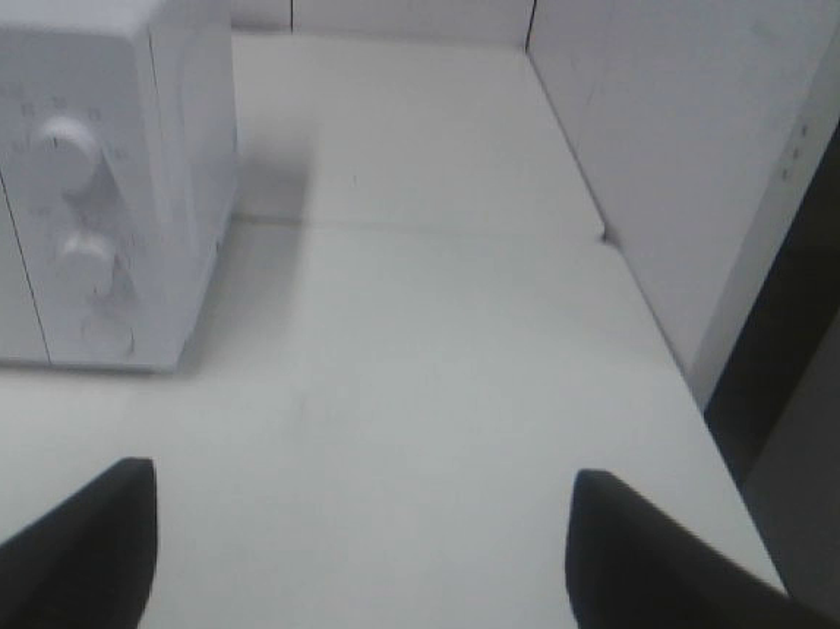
[request] The microwave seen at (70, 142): still ahead of the fingertips after they advance 9 inches in the direction they face? (yes/no)
[reply] yes
[request] If I want the fingers aimed exactly at the microwave, how do I shift them without going forward? No need to be exact.
[reply] left 6 inches, then up 1 inch
